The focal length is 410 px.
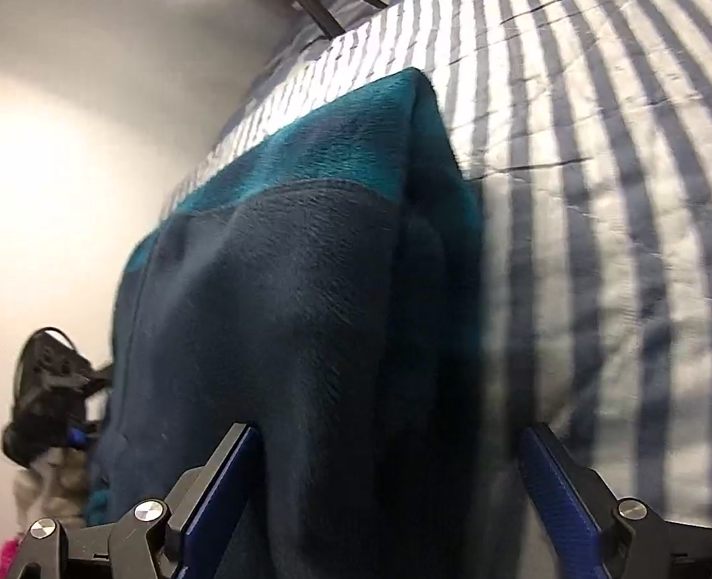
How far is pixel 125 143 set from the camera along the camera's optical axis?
61.4cm

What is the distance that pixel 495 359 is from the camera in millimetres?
116

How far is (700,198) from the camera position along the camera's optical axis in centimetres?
8.6

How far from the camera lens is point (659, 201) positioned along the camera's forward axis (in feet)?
0.32

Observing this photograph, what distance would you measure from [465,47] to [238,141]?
402mm

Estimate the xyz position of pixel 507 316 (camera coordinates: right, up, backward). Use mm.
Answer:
(47, -8, -119)

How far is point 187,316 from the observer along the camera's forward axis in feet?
0.41

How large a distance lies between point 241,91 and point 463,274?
84.3 centimetres

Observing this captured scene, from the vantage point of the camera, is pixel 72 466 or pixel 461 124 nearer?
pixel 461 124

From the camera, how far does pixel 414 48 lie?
26.7cm

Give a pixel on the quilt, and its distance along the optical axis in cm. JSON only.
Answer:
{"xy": [691, 276], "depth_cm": 8.2}

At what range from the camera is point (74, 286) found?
54.4 centimetres

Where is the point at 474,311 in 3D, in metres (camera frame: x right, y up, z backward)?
(0.038, -0.007, -0.128)

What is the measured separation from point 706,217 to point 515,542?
0.354 ft

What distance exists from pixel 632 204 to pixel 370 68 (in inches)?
10.58

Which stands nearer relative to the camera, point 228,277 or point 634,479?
point 634,479

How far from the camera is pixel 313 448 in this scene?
0.08 m

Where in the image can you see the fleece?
(298, 311)
